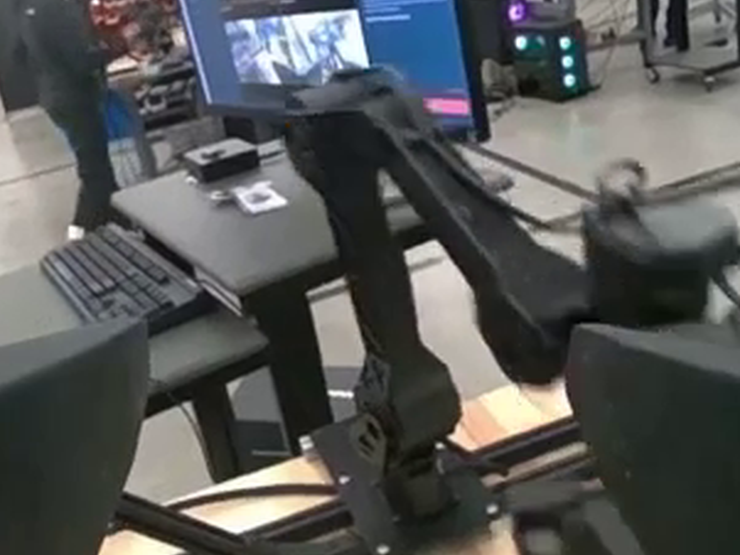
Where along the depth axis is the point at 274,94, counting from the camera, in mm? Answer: Approximately 1223 mm
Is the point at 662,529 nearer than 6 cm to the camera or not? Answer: No
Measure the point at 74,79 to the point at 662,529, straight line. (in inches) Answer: Approximately 148.5 in
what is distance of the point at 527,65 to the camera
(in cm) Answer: Approximately 496.8 cm
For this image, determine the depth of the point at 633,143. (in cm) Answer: Approximately 398.3 cm
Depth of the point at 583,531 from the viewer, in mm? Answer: Approximately 377 mm
